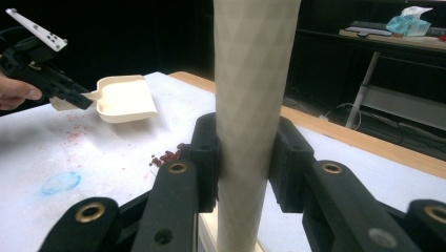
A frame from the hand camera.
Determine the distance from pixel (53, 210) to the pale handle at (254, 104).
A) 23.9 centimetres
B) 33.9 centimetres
B
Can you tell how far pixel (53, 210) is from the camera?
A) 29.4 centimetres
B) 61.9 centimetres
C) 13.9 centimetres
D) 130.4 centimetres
A
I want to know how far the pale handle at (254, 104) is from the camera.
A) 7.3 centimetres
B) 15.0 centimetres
A
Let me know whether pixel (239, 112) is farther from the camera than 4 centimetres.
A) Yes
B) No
A
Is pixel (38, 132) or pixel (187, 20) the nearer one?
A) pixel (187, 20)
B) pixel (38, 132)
B
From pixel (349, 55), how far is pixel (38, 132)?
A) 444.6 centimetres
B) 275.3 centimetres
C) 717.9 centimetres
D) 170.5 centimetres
D
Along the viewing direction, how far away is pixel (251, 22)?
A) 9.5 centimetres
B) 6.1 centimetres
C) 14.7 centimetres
B
